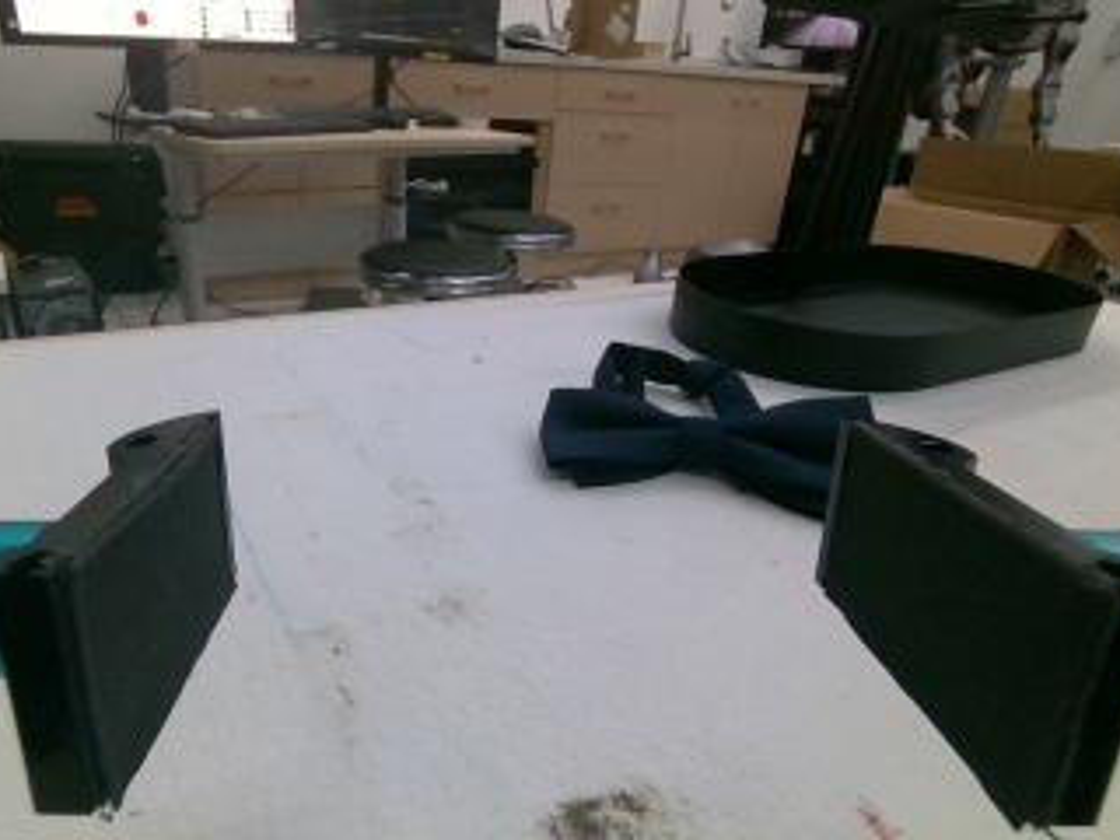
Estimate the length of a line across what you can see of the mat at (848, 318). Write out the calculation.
Real size ~ 25.3 cm
Edge pixels: (670, 318), (1097, 318)
Size in the image = 1097 - 670 = 427 px
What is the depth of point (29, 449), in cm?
27.9
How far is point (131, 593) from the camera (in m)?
0.075
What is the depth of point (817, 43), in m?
3.362
